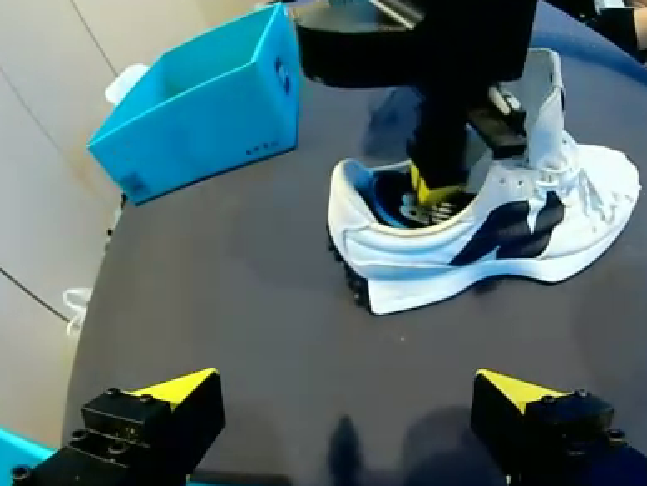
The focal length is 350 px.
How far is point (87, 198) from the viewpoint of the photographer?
1.694 m

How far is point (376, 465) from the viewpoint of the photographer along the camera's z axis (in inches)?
8.48

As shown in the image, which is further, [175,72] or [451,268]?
[175,72]

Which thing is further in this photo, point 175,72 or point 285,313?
point 175,72

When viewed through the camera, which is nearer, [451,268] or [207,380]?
[207,380]

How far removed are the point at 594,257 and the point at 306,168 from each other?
1.121ft

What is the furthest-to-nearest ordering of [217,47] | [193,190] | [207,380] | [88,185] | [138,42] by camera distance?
[138,42]
[88,185]
[217,47]
[193,190]
[207,380]

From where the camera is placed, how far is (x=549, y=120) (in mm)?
165

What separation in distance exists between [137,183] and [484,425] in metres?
0.562

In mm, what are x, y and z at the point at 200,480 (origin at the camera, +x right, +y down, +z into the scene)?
(-111, 204, 242)

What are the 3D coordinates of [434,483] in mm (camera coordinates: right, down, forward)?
(74, 167, 193)

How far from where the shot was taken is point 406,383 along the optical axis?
24.7 centimetres

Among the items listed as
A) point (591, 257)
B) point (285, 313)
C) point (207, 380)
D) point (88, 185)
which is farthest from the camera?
point (88, 185)

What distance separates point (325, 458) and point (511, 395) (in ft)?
0.665

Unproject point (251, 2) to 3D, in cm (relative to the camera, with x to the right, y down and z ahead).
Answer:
(-55.5, -174.2, 209.5)

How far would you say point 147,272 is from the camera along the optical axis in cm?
42.6

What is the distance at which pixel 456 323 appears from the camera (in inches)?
10.31

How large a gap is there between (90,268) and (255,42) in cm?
156.5

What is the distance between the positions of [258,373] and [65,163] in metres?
1.941

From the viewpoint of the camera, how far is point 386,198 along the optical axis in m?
0.248

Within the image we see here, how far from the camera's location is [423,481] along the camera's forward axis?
0.197 metres

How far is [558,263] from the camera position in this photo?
236 mm

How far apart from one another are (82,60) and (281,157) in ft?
7.238
